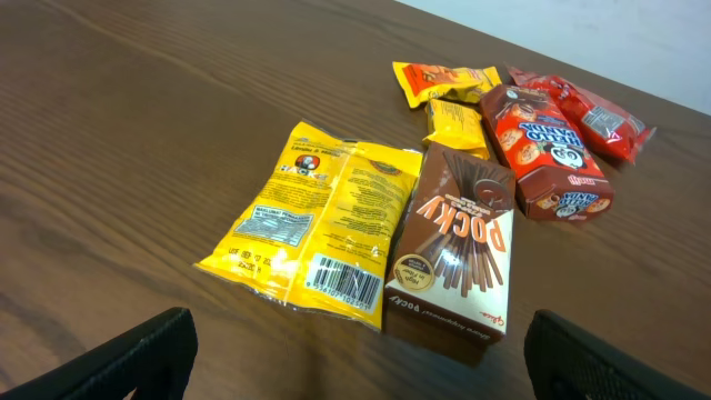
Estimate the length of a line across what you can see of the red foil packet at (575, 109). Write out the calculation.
Real size: about 16.0 cm
Edges: (508, 68), (640, 149)
Size in pixels = sqrt((640 - 508)^2 + (149 - 68)^2) = 155 px
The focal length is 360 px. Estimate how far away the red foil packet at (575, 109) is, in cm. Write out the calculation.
Distance = focal length * real size / size in pixels = 360 * 16.0 / 155 = 37.2 cm
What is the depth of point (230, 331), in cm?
20.7
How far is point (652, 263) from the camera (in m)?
0.295
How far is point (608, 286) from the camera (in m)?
0.273
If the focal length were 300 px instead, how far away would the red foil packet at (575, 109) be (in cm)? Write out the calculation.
Distance = focal length * real size / size in pixels = 300 * 16.0 / 155 = 31.0 cm
